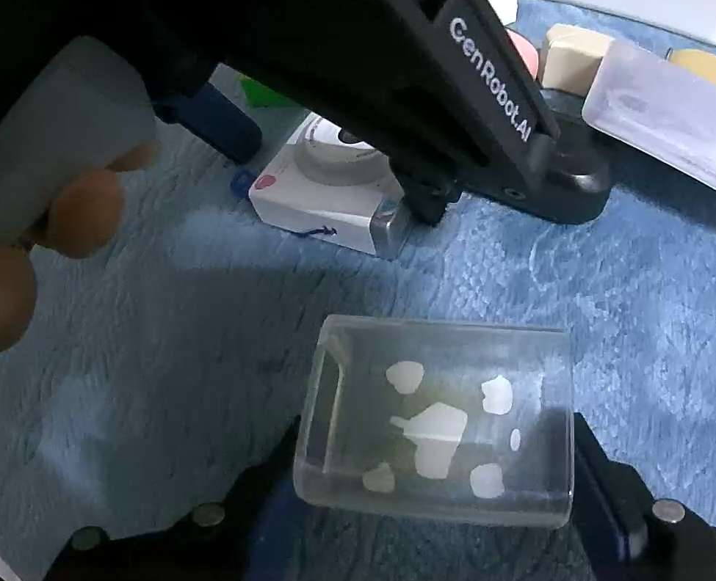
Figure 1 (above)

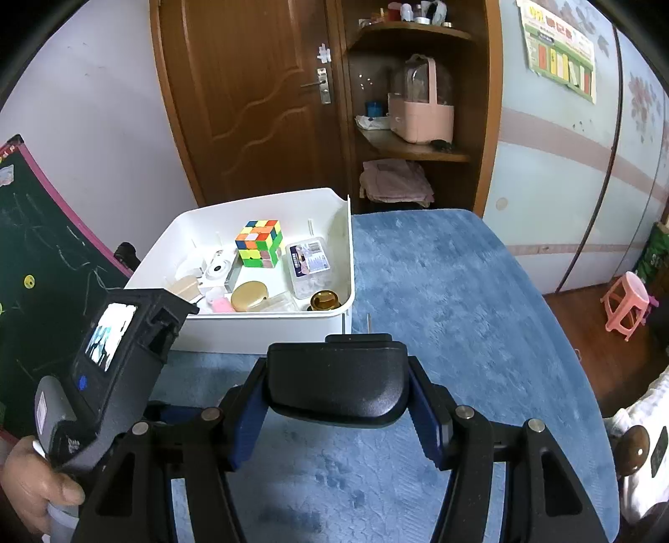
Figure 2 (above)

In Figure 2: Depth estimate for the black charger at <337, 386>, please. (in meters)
roughly 0.096 metres
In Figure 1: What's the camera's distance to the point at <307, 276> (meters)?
roughly 0.153 metres
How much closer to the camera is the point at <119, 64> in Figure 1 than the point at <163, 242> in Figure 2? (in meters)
0.288 metres
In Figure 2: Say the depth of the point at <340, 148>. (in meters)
roughly 1.126 metres
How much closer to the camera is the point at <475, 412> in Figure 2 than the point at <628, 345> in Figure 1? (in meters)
0.046 metres
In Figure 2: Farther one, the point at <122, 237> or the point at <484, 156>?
the point at <122, 237>
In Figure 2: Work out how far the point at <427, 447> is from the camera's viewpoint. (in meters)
roughly 0.071 metres
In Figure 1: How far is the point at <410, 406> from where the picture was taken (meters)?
roughly 0.098 metres
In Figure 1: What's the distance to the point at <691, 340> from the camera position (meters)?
roughly 0.114 metres
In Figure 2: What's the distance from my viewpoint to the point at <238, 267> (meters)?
roughly 0.385 metres
